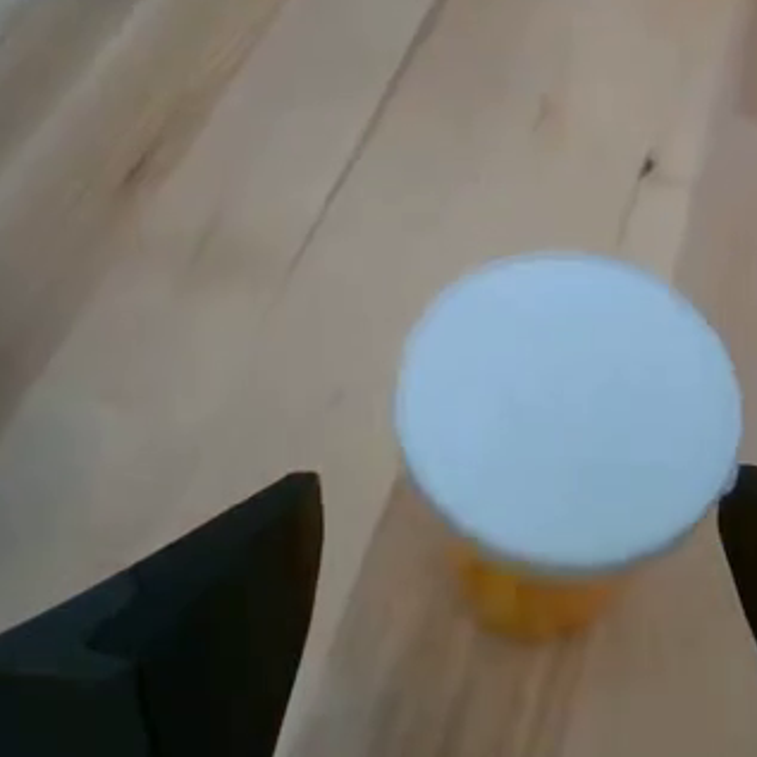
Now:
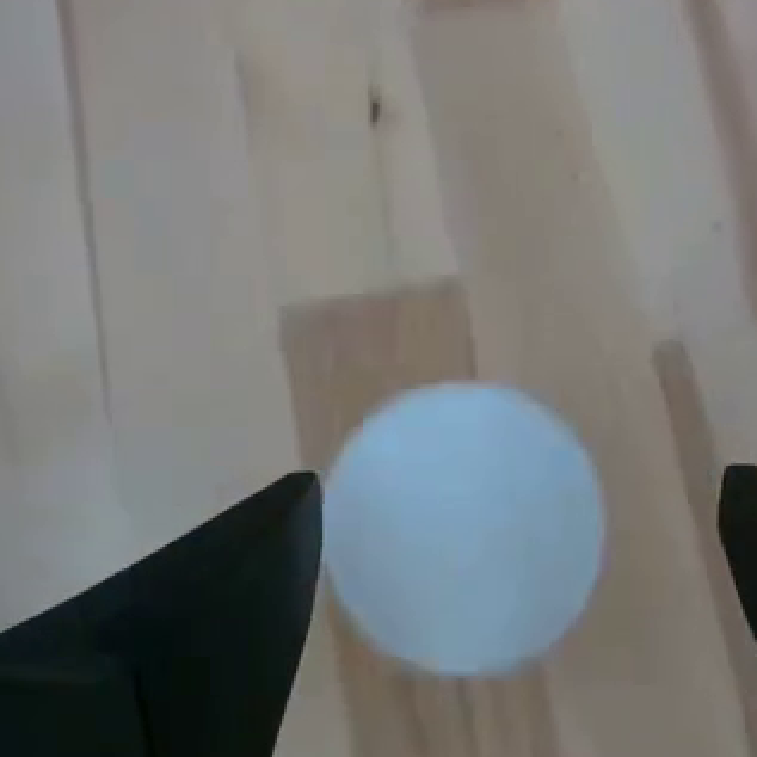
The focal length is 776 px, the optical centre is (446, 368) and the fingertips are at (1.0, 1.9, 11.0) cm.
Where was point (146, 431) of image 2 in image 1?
[299, 316]
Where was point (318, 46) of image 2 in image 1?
[622, 104]
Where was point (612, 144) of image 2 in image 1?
out of view
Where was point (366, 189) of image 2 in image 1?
[607, 221]
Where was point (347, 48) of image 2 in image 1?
[647, 115]
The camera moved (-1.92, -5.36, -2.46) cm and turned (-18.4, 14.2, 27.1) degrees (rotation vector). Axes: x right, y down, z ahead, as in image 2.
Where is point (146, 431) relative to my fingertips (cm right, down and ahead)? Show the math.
Match in image 1: (299, 316)
Lens distortion: small
Corrected for the turn = (299, 316) rotated by (18.4, -14.2, -27.1) degrees = (2, 181)
Shift in y = 181 - 431 = -250 px
Pixels from centre = 181 - 368 = -187 px
Depth = (focal length * move down - pixels from centre * move ahead) / shift = (776 * (-5.36) - (-187) * (-2.46)) / (-250) = (-4159.36 - 460.02) / (-250) = -4619.38 / (-250) = 18.5 cm
Right of the camera = (x - centre x) * depth / focal length = (146 - 446) * 18.5 / 776 = -7.2 cm
Down from the camera = (y - centre y) * depth / focal length = (431 - 368) * 18.5 / 776 = 1.5 cm
From the fingertips = (right, down, depth) - fingertips = (-7.2, 1.5, 18.5) - (1.0, 1.9, 11.0) = (-8.2, -0.4, 7.5) cm
If I closed now, would that point be between the fingertips? no
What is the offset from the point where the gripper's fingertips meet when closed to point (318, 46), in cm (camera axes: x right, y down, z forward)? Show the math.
Match in image 1: (622, 104)
Lens distortion: small
Corrected for the turn = (622, 104) rotated by (18.4, -14.2, -27.1) degrees = (216, -227)
Shift in y = -227 - 46 = -273 px
Pixels from centre = -227 - 368 = -595 px
Depth = (focal length * move down - pixels from centre * move ahead) / shift = (776 * (-5.36) - (-595) * (-2.46)) / (-273) = (-4159.36 - 1463.7) / (-273) = -5623.06 / (-273) = 20.6 cm
Right of the camera = (x - centre x) * depth / focal length = (318 - 446) * 20.6 / 776 = -3.4 cm
Down from the camera = (y - centre y) * depth / focal length = (46 - 368) * 20.6 / 776 = -8.5 cm
From the fingertips = (right, down, depth) - fingertips = (-3.4, -8.5, 20.6) - (1.0, 1.9, 11.0) = (-4.4, -10.4, 9.6) cm
If I closed now, would that point be between the fingertips? no
